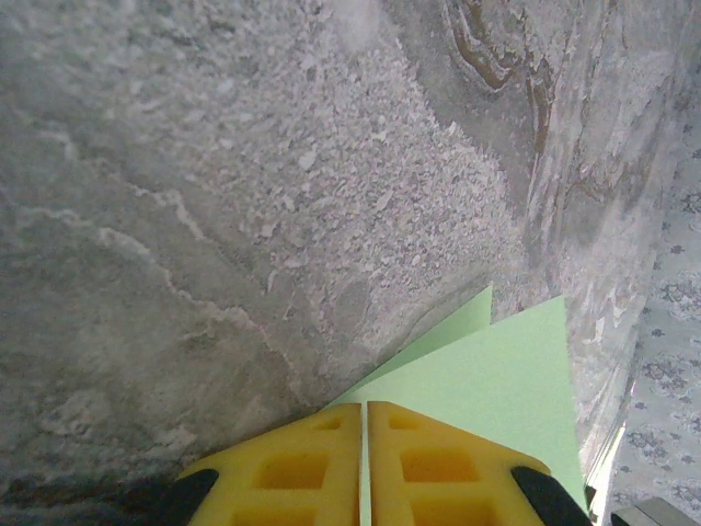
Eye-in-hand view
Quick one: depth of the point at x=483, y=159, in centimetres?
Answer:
11.9 cm
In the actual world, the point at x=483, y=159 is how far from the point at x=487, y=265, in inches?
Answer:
1.4 in
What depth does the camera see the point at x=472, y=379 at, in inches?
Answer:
5.0 in
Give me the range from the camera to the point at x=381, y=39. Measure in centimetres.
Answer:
7.9 cm
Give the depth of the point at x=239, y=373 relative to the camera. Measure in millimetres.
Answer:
71 mm
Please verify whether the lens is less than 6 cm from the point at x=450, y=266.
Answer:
no
